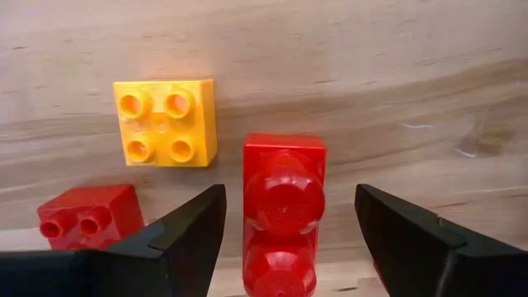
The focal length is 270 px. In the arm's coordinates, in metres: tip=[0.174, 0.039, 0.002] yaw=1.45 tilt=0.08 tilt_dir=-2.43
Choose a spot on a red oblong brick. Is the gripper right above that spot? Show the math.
Red oblong brick: at (283, 209)
Where the gripper would land: (295, 195)
Offset right in the picture ≈ -0.005 m
Offset up in the picture ≈ 0.006 m, ignoring height (the point only appears below the landing spot because of the viewpoint)
Picture right, in the arm's axes = (cos(yaw), sin(yaw)) = (cos(1.45), sin(1.45)) = (0.121, 0.993)
Picture up, in the arm's axes = (-sin(yaw), cos(yaw)) = (-0.993, 0.121)
Move = offset right × picture right + offset up × picture up = -0.005 × (0.121, 0.993) + 0.006 × (-0.993, 0.121) = (-0.007, -0.004) m
Goal = tip + move = (0.174, 0.039) + (-0.007, -0.004) = (0.167, 0.035) m
Length of the move = √((-0.007)² + (-0.004)²) = 0.008 m
Lined up (within 0.02 m)? 0.008 < 0.02, so yes
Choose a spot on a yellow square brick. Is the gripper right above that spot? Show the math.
Yellow square brick: at (165, 122)
Where the gripper would land: (295, 195)
Offset right in the picture ≈ -0.047 m
Offset up in the picture ≈ 0.031 m
Picture right, in the arm's axes = (cos(yaw), sin(yaw)) = (cos(1.45), sin(1.45)) = (0.121, 0.993)
Picture up, in the arm's axes = (-sin(yaw), cos(yaw)) = (-0.993, 0.121)
Move = offset right × picture right + offset up × picture up = -0.047 × (0.121, 0.993) + 0.031 × (-0.993, 0.121) = (-0.036, -0.043) m
Goal = tip + move = (0.174, 0.039) + (-0.036, -0.043) = (0.138, -0.004) m
Length of the move = √((-0.036)² + (-0.043)²) = 0.056 m
Lined up (within 0.02 m)? 0.056 ≥ 0.02, so no
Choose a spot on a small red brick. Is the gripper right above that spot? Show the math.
Small red brick: at (87, 216)
Where the gripper would land: (295, 195)
Offset right in the picture ≈ -0.084 m
Offset up in the picture ≈ -0.008 m
Picture right, in the arm's axes = (cos(yaw), sin(yaw)) = (cos(1.45), sin(1.45)) = (0.121, 0.993)
Picture up, in the arm's axes = (-sin(yaw), cos(yaw)) = (-0.993, 0.121)
Move = offset right × picture right + offset up × picture up = -0.084 × (0.121, 0.993) + (-0.008) × (-0.993, 0.121) = (-0.002, -0.084) m
Goal = tip + move = (0.174, 0.039) + (-0.002, -0.084) = (0.172, -0.045) m
Length of the move = √((-0.002)² + (-0.084)²) = 0.084 m
Lined up (within 0.02 m)? 0.084 ≥ 0.02, so no
